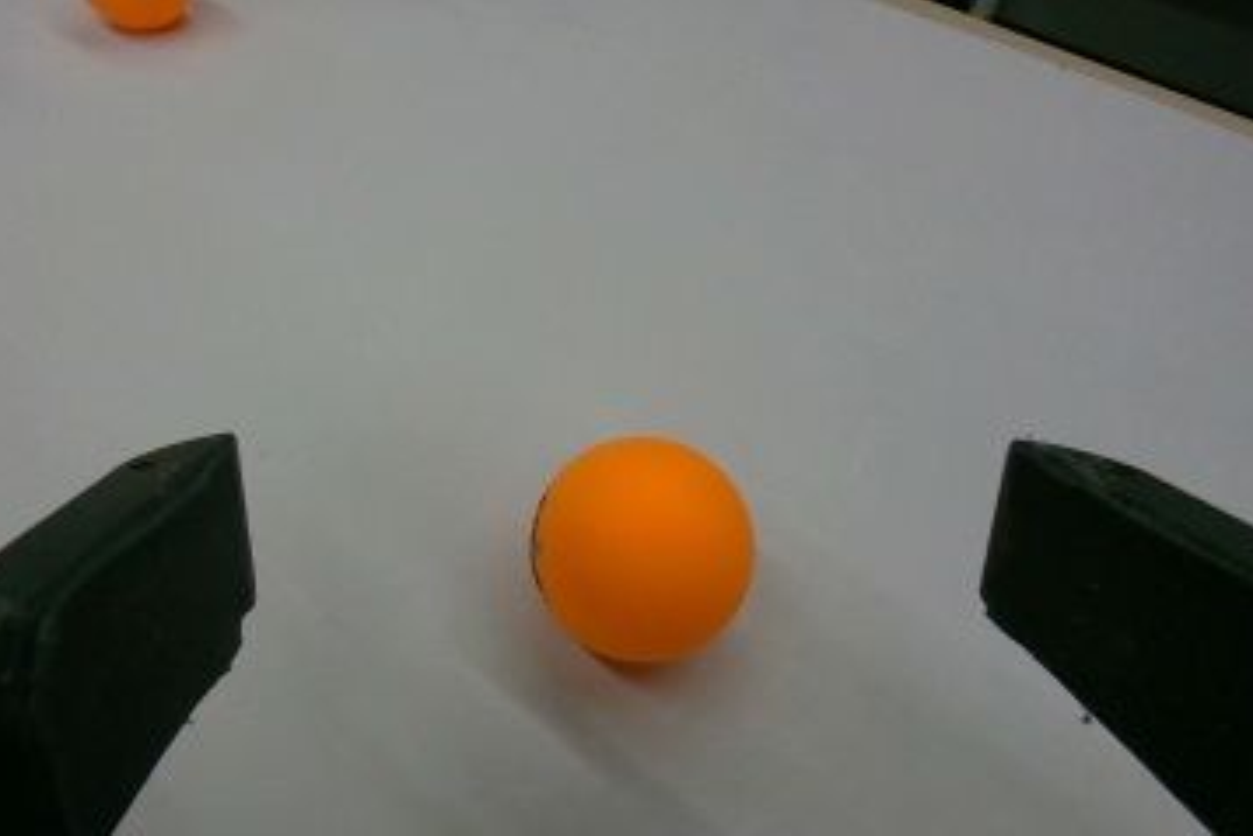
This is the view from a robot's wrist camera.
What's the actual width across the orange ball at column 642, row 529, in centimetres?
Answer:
3.8 cm
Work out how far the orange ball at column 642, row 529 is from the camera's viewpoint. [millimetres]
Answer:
124 mm
